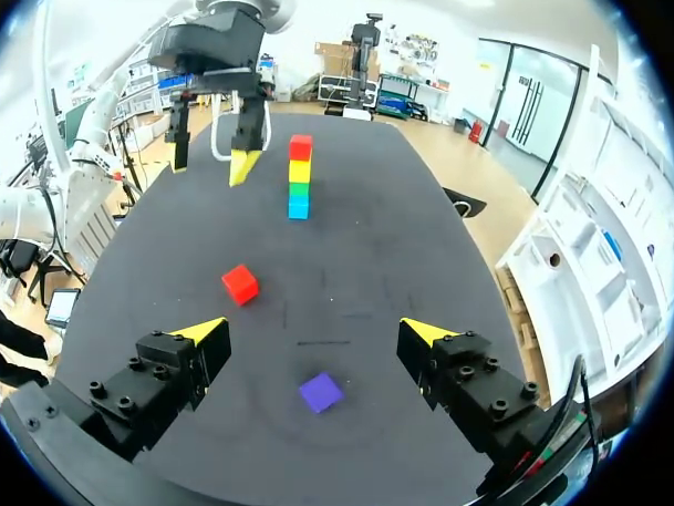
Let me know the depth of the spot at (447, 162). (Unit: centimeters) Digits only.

263.1

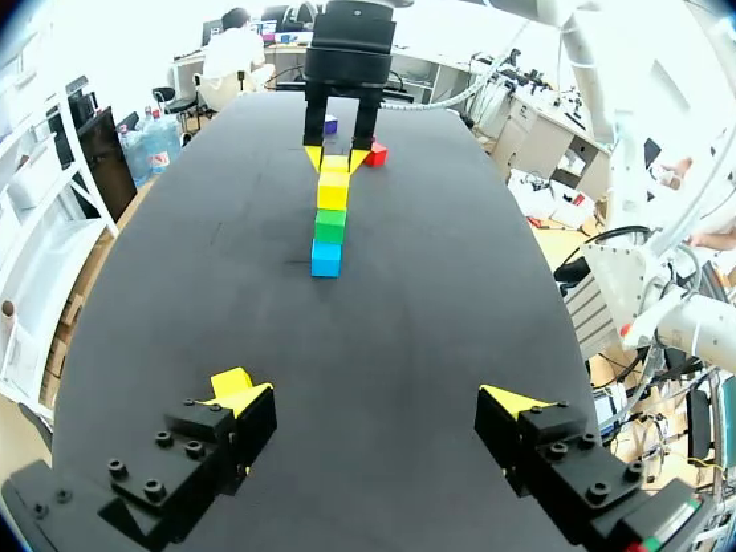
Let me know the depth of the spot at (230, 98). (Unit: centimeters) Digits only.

153.4

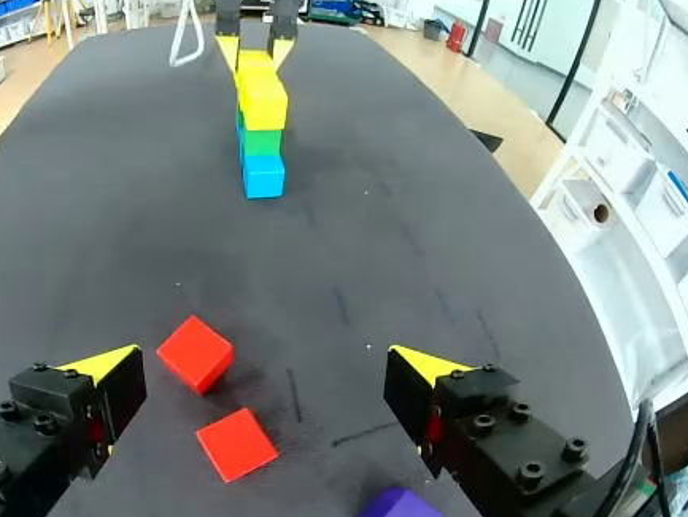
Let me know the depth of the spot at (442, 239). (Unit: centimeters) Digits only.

30.3

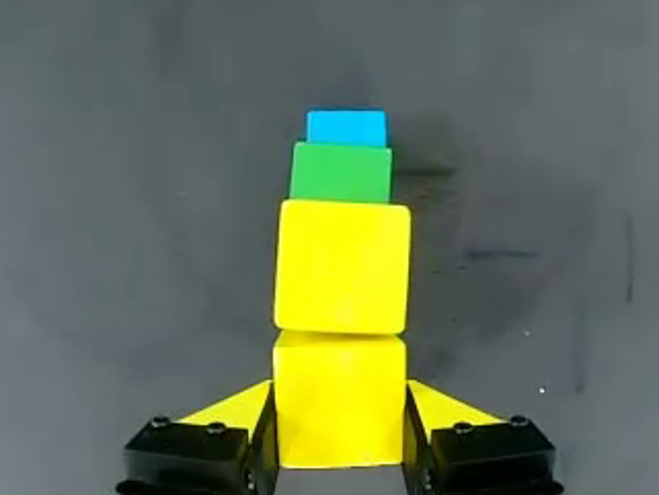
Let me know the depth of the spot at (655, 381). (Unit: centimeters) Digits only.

18.1

